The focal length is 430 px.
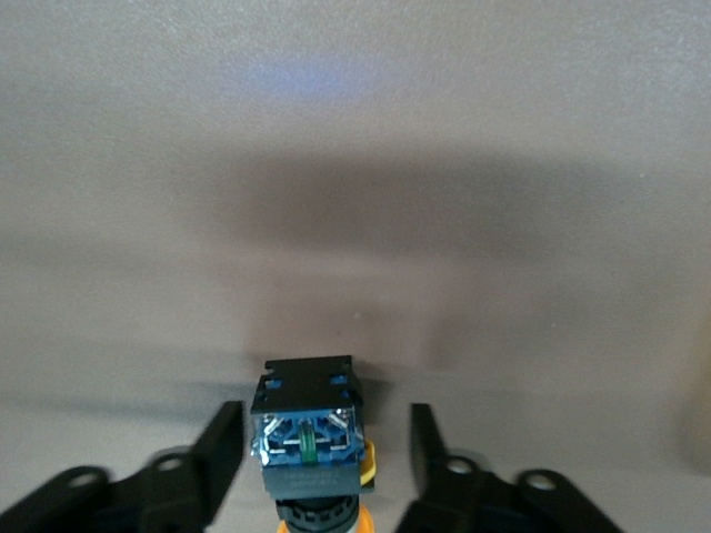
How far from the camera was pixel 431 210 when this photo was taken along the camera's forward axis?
13.9 cm

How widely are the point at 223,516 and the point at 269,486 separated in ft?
0.233

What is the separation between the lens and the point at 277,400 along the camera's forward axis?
0.435 feet

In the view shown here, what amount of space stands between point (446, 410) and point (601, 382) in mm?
62

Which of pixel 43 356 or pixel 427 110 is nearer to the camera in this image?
pixel 427 110

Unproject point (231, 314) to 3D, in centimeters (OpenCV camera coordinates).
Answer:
(-4.5, 1.6, 15.1)

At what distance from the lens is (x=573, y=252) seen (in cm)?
14.6

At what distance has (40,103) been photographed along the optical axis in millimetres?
123

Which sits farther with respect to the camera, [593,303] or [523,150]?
[593,303]

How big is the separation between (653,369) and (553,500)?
99 millimetres

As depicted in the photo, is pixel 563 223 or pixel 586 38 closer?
pixel 586 38

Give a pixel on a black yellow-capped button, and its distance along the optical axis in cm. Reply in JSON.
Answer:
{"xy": [310, 439], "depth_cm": 13.2}

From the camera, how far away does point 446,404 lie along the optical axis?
17.0cm

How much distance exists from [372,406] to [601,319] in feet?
0.302

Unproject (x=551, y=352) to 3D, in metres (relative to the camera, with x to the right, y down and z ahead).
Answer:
(0.073, 0.032, 0.162)

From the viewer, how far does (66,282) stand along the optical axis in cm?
14.5

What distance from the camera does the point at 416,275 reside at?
14.8 cm

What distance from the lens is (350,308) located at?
152 millimetres
